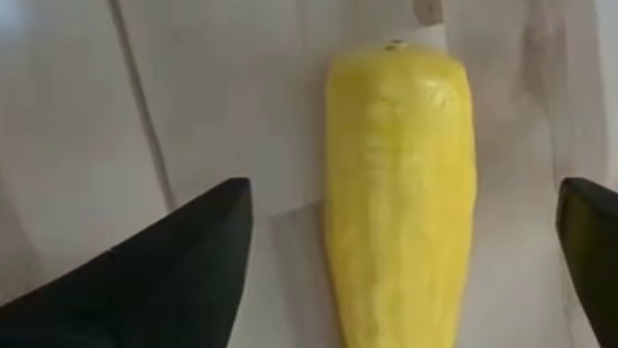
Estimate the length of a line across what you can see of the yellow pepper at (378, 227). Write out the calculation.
Physical span ≈ 4.0 cm
Opposite edges: (323, 227), (471, 227)
Span in pixels = 471 − 323 = 148 px
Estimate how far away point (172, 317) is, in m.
0.07
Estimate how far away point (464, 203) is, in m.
0.15
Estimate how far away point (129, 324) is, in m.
0.06
